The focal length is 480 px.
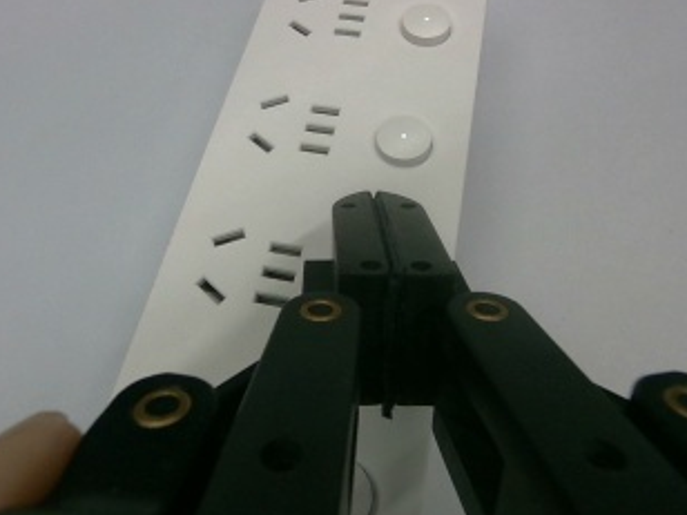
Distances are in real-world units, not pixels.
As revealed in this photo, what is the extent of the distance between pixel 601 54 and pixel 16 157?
0.695 ft

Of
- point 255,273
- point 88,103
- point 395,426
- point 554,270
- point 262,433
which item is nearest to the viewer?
point 262,433

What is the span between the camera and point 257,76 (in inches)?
5.35

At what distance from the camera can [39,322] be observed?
14.0cm

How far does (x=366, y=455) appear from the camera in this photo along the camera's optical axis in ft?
0.27

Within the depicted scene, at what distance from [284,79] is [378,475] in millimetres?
104

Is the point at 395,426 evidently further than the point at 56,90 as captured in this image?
No

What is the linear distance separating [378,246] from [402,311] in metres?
0.01

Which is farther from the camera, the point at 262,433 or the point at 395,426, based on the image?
the point at 395,426

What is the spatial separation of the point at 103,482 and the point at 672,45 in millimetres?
217

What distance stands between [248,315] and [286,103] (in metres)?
0.06

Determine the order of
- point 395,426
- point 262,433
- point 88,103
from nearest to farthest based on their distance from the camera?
point 262,433, point 395,426, point 88,103

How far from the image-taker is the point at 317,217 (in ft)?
0.38

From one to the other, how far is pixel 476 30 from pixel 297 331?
11.4 cm

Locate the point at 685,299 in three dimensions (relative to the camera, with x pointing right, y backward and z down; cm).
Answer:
(9.6, -13.6, 1.2)

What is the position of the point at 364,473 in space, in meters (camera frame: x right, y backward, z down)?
(0.004, -0.082, 0.037)

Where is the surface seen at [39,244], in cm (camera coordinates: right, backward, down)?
(-9.7, -15.1, -0.4)

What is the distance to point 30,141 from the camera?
6.64 inches

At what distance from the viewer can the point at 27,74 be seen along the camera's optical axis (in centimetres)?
18.2

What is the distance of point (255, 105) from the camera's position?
0.13 meters

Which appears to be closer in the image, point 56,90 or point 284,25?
point 284,25

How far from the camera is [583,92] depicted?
0.17 meters

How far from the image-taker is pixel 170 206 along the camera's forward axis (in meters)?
0.16
